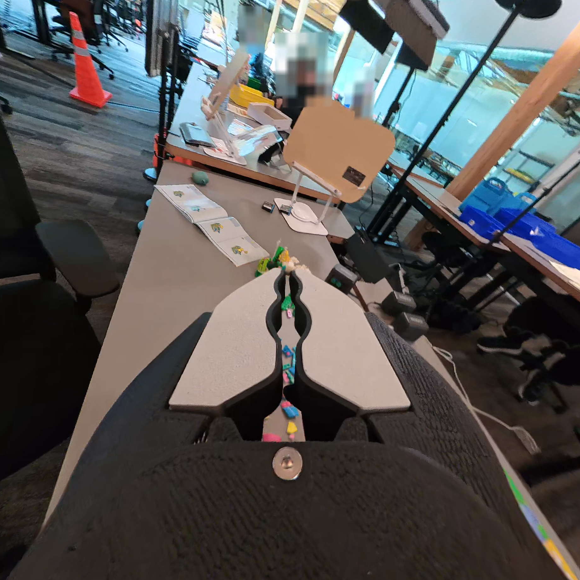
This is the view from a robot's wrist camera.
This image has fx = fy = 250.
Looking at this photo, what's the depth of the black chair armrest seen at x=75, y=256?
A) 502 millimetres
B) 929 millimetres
A) 502 millimetres

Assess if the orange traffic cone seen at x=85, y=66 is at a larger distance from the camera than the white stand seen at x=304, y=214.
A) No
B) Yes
B) Yes

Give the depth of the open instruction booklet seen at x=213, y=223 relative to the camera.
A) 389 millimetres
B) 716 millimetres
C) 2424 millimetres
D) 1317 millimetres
B) 716 millimetres

